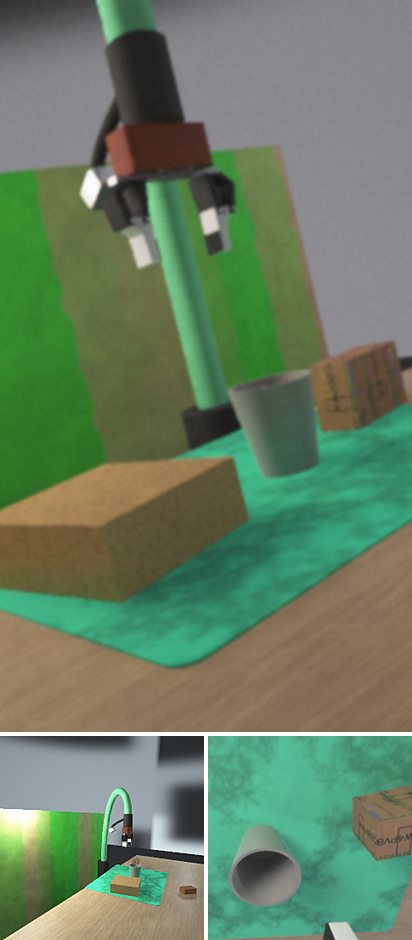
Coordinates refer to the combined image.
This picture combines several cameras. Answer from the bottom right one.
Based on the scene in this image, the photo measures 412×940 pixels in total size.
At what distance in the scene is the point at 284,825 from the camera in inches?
11.74

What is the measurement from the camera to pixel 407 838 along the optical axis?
0.26m

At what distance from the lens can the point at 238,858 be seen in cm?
22.0

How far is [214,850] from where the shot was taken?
0.962 ft

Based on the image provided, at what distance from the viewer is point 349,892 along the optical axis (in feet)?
1.22

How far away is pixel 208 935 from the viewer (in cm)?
35.9

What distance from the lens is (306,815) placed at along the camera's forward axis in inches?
11.77

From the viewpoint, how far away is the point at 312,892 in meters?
0.36
